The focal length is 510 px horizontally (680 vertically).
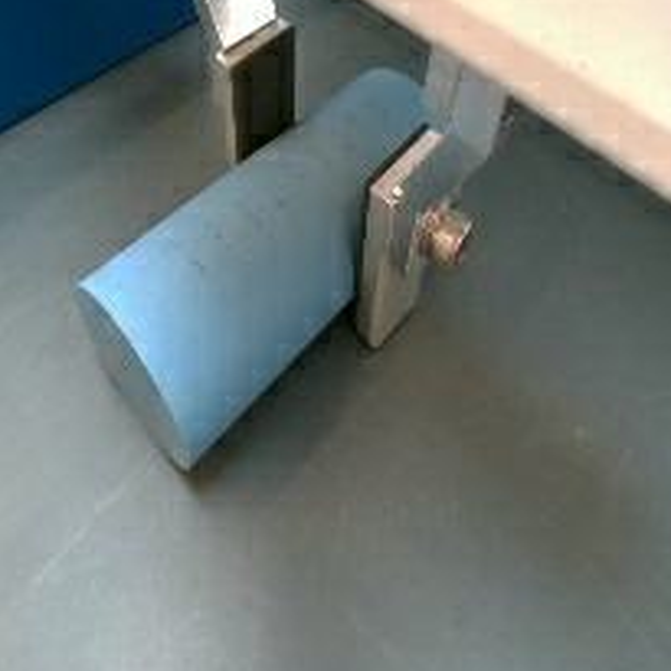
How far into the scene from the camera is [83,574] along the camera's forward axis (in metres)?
0.102

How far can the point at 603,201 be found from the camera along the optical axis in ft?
0.592

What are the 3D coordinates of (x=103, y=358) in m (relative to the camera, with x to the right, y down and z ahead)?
(-0.056, 0.004, 0.118)

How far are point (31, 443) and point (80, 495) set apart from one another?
1.7 centimetres

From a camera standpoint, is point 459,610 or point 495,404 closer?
point 459,610

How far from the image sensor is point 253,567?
10.8 centimetres

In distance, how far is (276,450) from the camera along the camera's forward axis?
122mm

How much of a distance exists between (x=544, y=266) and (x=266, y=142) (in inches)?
3.51

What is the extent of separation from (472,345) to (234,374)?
0.070 m

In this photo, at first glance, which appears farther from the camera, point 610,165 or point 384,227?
point 610,165

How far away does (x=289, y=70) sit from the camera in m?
0.137

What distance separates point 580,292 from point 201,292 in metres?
0.115

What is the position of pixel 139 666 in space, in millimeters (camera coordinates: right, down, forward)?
(-38, 49, 96)

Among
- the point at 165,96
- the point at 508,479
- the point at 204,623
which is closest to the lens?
the point at 204,623

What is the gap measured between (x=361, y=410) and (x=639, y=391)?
77 mm

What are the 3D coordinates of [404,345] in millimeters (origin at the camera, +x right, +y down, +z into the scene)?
(18, 2, 141)

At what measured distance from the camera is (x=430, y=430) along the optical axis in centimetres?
12.9

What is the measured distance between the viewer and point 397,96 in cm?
14.3

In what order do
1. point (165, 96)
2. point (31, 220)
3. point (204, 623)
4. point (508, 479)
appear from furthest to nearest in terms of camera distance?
point (165, 96) → point (31, 220) → point (508, 479) → point (204, 623)

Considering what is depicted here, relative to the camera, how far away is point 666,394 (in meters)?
0.144

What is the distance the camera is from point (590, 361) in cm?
14.6

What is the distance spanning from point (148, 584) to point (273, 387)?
0.149 ft

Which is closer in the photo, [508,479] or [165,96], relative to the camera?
[508,479]
